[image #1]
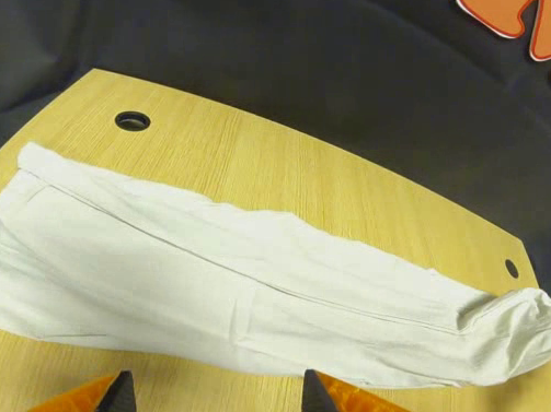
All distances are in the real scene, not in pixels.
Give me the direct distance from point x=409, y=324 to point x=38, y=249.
50.9 cm.

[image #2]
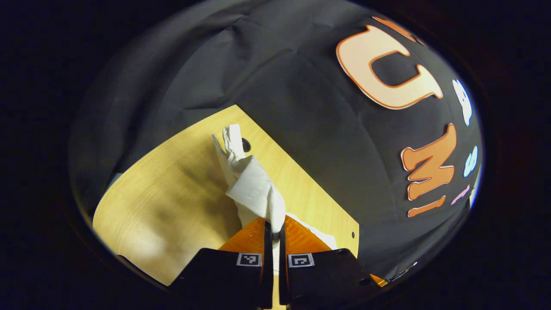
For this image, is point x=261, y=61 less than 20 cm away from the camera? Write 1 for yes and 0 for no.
0

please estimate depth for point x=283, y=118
53.4 cm.

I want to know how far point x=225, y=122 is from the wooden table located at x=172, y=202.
37.1 cm.

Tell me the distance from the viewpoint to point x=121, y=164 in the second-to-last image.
47.1 cm.

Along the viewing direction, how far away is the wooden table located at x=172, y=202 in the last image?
23.2 cm.

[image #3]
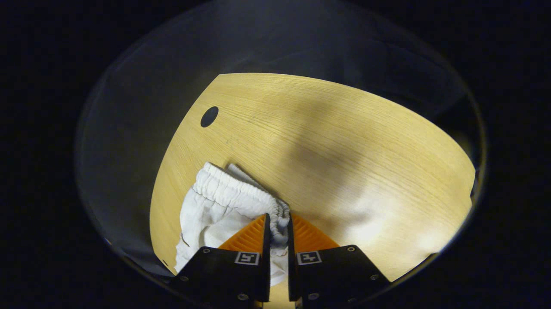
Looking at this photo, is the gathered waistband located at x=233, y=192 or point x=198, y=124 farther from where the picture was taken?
Point x=198, y=124.

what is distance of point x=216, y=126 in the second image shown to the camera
44.9 cm.

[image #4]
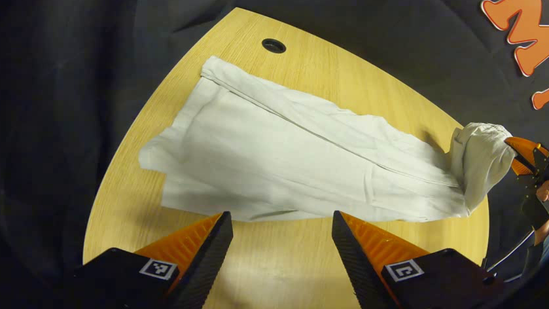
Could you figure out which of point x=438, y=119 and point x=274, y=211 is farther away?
Point x=438, y=119.

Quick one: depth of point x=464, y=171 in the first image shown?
69.7 cm.

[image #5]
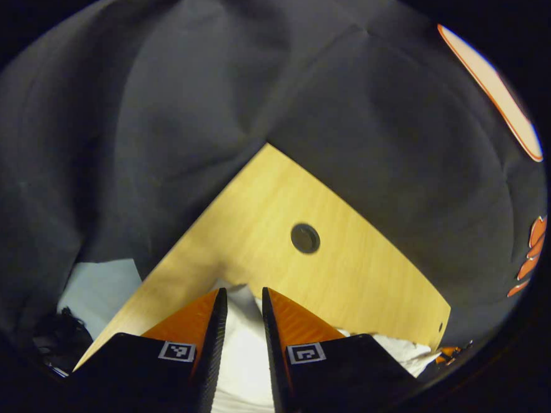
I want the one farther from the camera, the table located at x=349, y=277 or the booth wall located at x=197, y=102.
The table.

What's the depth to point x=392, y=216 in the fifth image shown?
40.1 cm.

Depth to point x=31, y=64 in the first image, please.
46.2 cm.

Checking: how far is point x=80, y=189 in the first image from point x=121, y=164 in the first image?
8.6 cm.

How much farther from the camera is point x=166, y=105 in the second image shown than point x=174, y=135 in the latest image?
13.5 cm.

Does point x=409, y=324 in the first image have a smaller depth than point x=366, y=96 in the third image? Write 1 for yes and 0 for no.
0

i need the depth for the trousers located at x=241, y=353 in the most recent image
17.7 cm.

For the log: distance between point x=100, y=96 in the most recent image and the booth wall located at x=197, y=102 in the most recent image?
14.5 cm.

